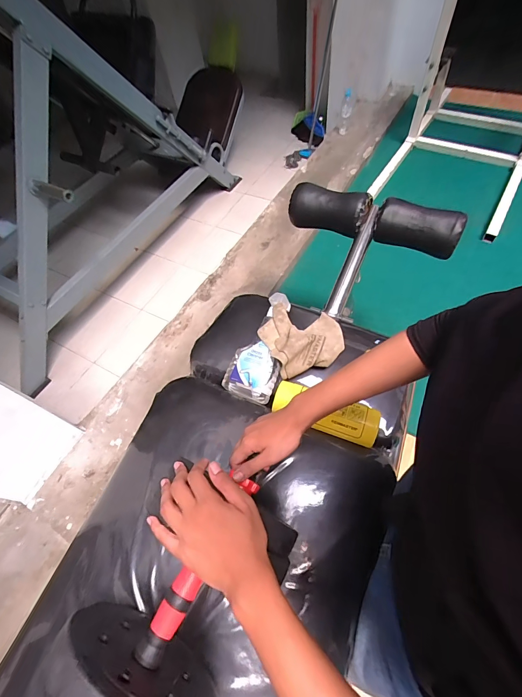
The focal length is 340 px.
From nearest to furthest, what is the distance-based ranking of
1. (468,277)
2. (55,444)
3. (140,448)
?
(140,448)
(55,444)
(468,277)

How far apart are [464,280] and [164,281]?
1696 millimetres

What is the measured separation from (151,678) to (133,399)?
3.350 ft

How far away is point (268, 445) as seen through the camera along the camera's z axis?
44.0 centimetres

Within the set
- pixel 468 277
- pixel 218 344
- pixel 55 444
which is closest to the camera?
pixel 218 344

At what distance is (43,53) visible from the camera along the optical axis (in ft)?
3.861

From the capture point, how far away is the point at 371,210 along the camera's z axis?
0.955 metres

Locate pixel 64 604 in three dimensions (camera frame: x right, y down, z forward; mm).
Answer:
(-292, 380, 501)

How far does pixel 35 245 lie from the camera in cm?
139.9

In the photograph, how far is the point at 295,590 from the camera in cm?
47.3

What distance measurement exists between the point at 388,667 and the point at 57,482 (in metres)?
1.114

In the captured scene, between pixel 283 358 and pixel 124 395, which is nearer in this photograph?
pixel 283 358

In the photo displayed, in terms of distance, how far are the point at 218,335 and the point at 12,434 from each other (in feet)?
2.448

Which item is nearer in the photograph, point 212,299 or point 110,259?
point 212,299

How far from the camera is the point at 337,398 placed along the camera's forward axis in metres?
0.424

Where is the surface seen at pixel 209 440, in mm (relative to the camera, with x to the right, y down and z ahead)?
(-90, 160, 584)

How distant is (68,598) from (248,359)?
46.2 cm

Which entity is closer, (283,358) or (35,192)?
(283,358)

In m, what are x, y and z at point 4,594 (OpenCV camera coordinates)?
(-0.797, 0.765, 1.047)

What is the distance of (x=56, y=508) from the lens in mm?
1102

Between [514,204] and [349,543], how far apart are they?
1.948 meters

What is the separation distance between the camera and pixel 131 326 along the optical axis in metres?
1.847

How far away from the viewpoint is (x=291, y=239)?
5.313ft
